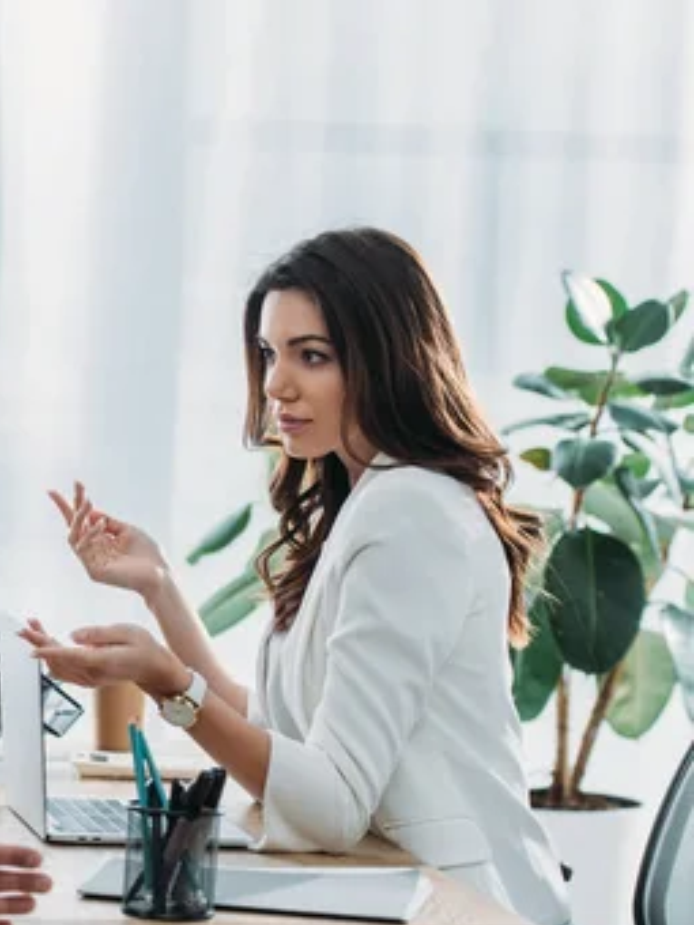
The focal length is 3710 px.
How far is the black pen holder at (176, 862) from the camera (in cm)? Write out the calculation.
Edge pixels: (170, 808), (170, 921)
Physical size across the view ≈ 9.5 cm
Apparent size = 921 − 808 = 113 px
Depth = focal length × physical size ÷ apparent size = 3710 × 9.5 ÷ 113 = 311.9 cm
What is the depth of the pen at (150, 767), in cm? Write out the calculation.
Edge pixels: (138, 725), (155, 808)
Physical size across the view ≈ 7.2 cm
Apparent size = √((155 − 138)² + (808 − 725)²) = 85 px
Depth = focal length × physical size ÷ apparent size = 3710 × 7.2 ÷ 85 = 314.3 cm
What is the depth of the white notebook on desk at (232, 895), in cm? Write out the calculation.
Edge pixels: (83, 884), (427, 897)
Physical size across the view ≈ 30.2 cm
Apparent size = √((427 − 83)² + (897 − 884)²) = 344 px
Depth = focal length × physical size ÷ apparent size = 3710 × 30.2 ÷ 344 = 325.7 cm
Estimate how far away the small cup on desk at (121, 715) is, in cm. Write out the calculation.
Edge pixels: (118, 683), (118, 753)
Physical size across the view ≈ 7.9 cm
Apparent size = 753 − 683 = 70 px
Depth = focal length × physical size ÷ apparent size = 3710 × 7.9 ÷ 70 = 418.7 cm
